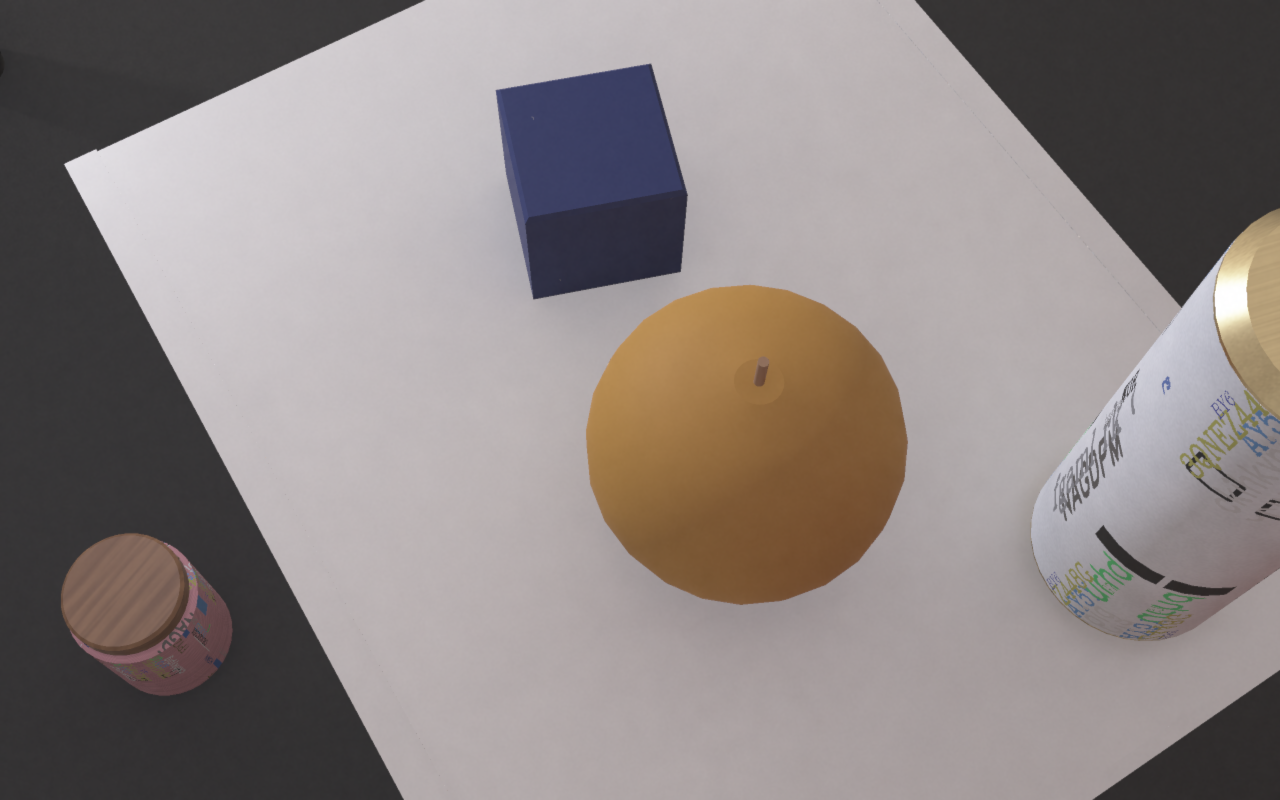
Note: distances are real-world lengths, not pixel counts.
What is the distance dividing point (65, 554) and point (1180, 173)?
0.868m

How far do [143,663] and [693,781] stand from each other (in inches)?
22.94

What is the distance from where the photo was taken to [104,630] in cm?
82.2

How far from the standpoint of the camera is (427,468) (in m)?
0.382

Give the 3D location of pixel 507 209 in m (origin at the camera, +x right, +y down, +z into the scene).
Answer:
(-0.039, -0.056, 0.416)

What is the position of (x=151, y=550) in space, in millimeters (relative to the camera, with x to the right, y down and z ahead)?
(-291, 90, 843)

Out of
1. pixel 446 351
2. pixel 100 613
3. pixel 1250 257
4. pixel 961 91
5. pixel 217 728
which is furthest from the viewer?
pixel 217 728

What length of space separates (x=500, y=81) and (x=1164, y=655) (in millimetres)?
253

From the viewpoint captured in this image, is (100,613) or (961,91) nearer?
(961,91)

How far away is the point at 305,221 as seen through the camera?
0.414 metres

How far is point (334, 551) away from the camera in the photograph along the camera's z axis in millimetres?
372

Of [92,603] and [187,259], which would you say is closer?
[187,259]

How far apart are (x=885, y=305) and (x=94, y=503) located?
0.727 meters

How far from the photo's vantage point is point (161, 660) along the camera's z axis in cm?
84.8

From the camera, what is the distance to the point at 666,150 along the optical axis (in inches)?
14.73

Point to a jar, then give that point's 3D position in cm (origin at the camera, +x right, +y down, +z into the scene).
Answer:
(146, 614), at (-28.9, 12.6, 82.7)

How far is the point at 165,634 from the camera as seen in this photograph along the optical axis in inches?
32.71

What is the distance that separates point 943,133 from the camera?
0.430 m
